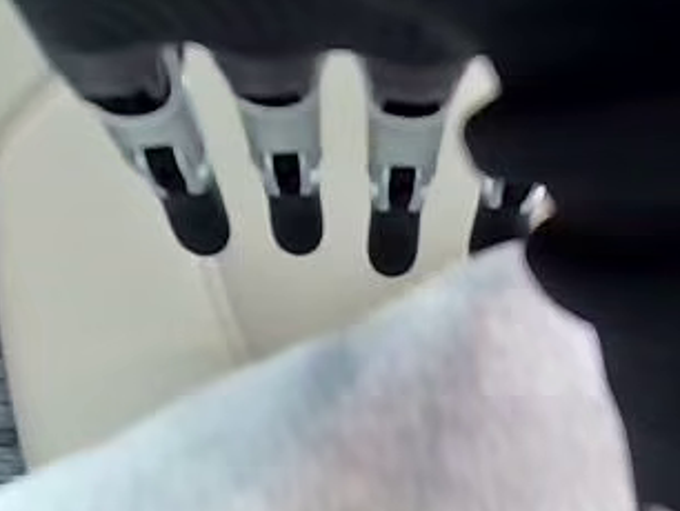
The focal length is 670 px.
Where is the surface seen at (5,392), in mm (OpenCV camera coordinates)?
(-206, 86, 422)

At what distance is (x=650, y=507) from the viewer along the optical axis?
5.7 cm

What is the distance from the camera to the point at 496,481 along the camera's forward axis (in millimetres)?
115

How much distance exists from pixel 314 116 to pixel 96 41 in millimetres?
62

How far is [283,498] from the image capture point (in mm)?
150

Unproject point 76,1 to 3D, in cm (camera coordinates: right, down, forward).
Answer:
(-2.6, -2.4, 7.4)

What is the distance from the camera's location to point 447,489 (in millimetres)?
117

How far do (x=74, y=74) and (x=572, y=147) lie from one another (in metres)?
0.071

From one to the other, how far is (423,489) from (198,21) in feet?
0.278

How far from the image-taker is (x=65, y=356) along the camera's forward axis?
1.054 ft

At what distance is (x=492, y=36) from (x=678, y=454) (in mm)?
36

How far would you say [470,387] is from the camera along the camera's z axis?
0.386 feet

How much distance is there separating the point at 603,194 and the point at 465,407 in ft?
0.245

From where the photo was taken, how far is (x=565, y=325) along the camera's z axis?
114 mm

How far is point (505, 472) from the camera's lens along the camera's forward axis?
4.52 inches

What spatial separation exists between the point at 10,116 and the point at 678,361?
1.357 ft

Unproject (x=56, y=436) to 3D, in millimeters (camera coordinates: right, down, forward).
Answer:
(-134, 86, 317)

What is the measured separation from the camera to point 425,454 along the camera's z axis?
0.390 feet
